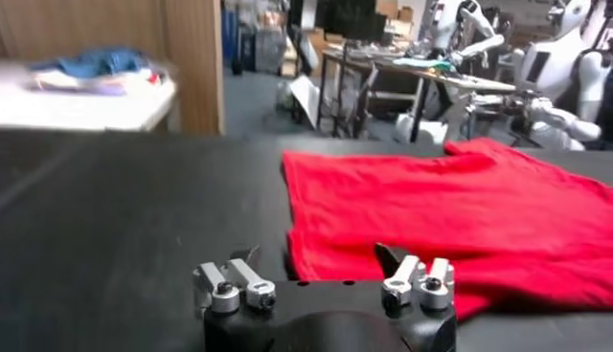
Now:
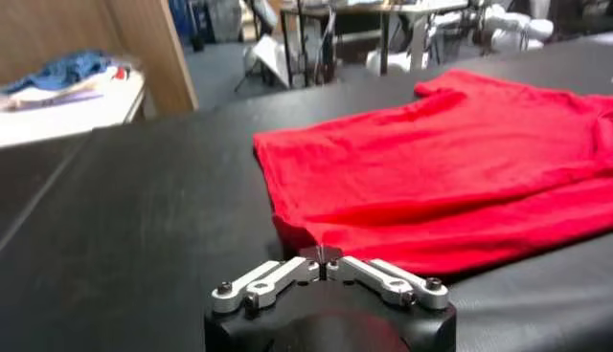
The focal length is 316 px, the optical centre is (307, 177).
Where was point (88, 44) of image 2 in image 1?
[132, 43]
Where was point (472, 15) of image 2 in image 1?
[517, 102]
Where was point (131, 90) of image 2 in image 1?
[160, 97]
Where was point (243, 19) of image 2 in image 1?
[286, 55]
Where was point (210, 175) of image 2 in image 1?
[219, 222]
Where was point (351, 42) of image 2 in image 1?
[383, 99]
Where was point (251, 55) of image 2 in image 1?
[286, 90]
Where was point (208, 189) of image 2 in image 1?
[213, 243]
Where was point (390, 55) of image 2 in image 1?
[422, 121]
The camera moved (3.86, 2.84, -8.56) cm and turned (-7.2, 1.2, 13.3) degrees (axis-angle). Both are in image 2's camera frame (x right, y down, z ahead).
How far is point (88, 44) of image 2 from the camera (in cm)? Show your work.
In image 1: (132, 43)
Lens distortion: small
Without the rotation = (132, 43) rotated by (7.2, -1.2, -13.3) degrees = (80, 41)
Shift in x = 80 − 88 = -8 px, too small to triangulate
Depth ≈ 116.7 cm
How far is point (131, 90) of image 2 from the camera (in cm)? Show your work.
In image 1: (160, 97)
Lens distortion: small
Without the rotation = (160, 97) rotated by (7.2, -1.2, -13.3) degrees = (127, 92)
Shift in x = 127 − 131 = -4 px, too small to triangulate
Depth ≈ 83.3 cm
